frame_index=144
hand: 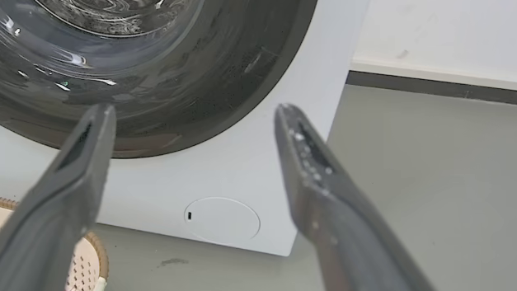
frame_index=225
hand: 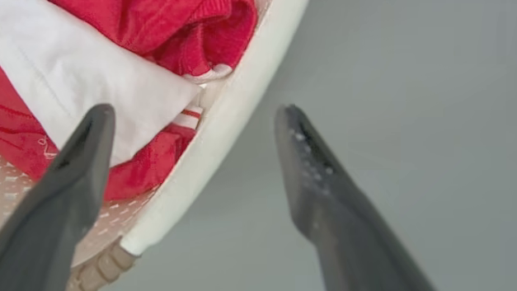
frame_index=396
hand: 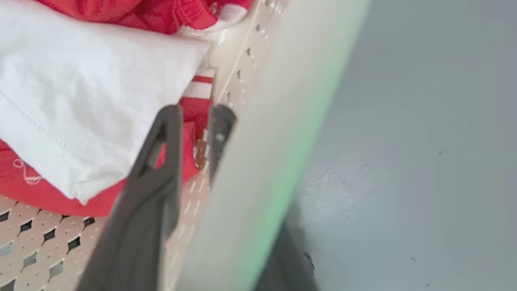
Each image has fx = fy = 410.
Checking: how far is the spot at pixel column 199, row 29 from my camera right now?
about 17.7 centimeters
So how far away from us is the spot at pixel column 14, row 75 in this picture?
about 15.1 centimeters
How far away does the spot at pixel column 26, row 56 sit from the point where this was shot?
about 15.1 centimeters
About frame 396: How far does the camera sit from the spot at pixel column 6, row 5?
about 14.8 centimeters
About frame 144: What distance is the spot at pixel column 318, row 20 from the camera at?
about 41.8 centimeters
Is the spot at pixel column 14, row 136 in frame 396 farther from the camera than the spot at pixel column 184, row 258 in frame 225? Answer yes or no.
no
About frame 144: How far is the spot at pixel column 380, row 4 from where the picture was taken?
about 101.0 centimeters
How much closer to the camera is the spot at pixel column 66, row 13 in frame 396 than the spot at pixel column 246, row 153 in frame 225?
15.9 centimeters
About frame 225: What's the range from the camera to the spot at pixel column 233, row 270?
about 31.8 centimeters
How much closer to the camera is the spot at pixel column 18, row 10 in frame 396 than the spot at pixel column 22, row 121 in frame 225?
8.6 centimeters
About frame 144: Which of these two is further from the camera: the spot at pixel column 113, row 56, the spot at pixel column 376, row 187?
the spot at pixel column 376, row 187
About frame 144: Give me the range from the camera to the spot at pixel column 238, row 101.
about 42.3 centimeters
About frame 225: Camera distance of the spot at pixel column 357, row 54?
about 31.2 centimeters
